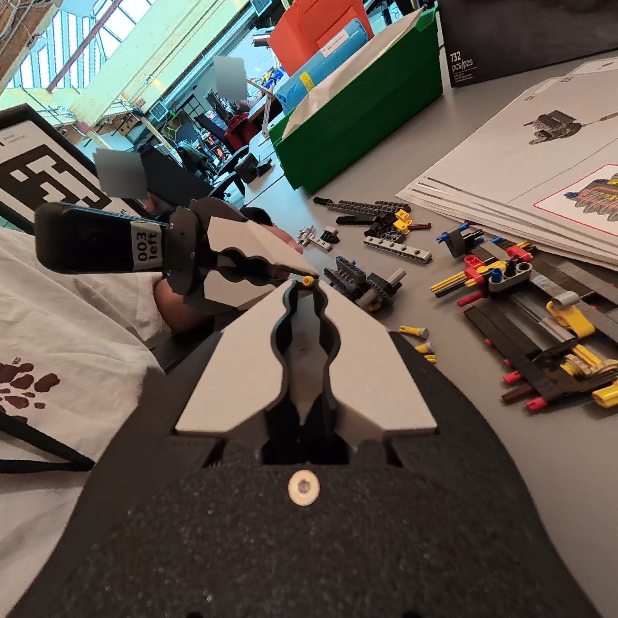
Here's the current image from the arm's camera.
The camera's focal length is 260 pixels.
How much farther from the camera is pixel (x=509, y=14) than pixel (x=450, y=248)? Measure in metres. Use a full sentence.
The distance from the camera to pixel (x=509, y=14) exceeds that to pixel (x=450, y=248) by 0.084 m.
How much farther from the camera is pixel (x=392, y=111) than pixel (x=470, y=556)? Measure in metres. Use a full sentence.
The distance from the camera to pixel (x=392, y=111) exceeds that to pixel (x=470, y=556) by 0.378 m.
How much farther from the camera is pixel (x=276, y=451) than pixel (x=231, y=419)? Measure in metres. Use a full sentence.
The distance from the camera to pixel (x=276, y=451) exceeds that to pixel (x=231, y=419) by 0.120 m.
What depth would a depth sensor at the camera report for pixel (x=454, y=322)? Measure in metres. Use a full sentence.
The camera depth at pixel (x=454, y=322) is 0.185 m.
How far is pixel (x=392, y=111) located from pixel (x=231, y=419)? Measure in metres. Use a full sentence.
The segment joining pixel (x=392, y=111) and pixel (x=231, y=419) has a length of 0.520 m.
